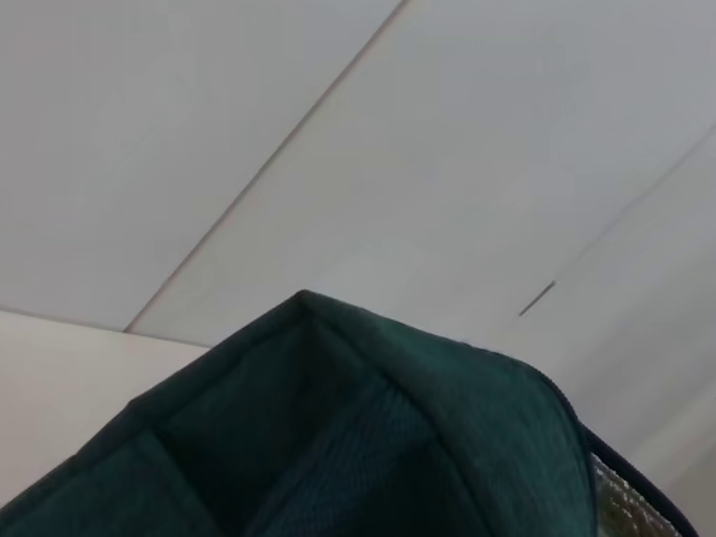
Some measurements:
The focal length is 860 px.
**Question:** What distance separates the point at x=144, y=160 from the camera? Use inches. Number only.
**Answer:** 16.5

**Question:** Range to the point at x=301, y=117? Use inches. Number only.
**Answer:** 17.9

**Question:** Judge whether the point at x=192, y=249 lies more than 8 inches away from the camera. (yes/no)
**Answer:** yes

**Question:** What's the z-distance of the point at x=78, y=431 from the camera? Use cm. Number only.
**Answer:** 41.7

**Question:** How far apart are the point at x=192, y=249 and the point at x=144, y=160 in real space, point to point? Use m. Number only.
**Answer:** 0.079

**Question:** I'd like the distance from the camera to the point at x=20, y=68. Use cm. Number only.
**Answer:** 35.1

